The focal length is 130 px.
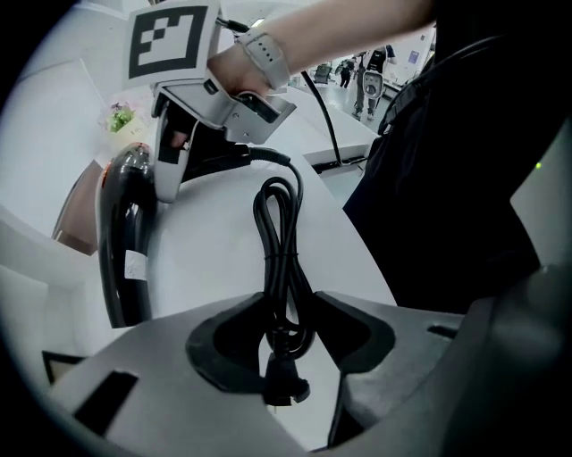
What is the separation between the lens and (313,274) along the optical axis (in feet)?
0.41

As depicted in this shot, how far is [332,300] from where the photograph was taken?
0.244ft

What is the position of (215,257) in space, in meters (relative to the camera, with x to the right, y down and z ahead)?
(-0.075, 0.031, 0.130)

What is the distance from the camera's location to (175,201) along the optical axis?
16.1 centimetres

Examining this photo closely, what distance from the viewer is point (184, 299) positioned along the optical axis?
11.1cm

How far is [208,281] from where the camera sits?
0.394 feet

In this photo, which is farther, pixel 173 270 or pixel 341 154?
pixel 341 154

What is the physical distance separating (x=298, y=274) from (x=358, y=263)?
7.1 centimetres

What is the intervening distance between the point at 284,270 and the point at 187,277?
0.357 ft

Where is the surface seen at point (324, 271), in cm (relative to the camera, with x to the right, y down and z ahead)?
(3.7, 4.4, 12.8)

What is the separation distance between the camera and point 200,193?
16.6 centimetres

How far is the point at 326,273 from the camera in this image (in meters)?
0.13

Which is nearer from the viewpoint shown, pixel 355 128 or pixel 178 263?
pixel 178 263

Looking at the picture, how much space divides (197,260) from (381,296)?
19.9cm

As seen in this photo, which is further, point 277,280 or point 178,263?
point 178,263

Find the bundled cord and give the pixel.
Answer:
[281,253]

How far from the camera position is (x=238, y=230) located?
142 mm

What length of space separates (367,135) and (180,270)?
48.8 centimetres
